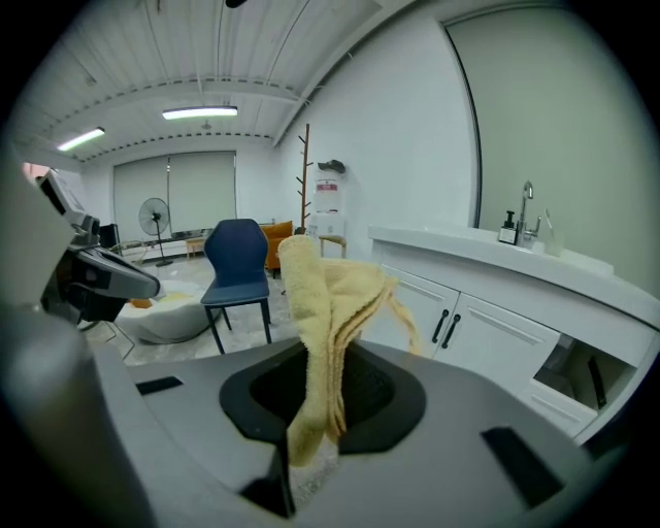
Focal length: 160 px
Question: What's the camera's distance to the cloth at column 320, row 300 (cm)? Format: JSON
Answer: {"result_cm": 9}

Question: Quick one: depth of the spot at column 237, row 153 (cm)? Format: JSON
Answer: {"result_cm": 312}

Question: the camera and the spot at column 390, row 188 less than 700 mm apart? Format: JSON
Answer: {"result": false}

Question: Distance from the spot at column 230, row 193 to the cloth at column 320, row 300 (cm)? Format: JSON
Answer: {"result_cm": 445}

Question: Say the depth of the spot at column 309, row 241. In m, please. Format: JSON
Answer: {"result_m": 0.10}

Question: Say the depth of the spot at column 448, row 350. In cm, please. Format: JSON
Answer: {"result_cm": 38}

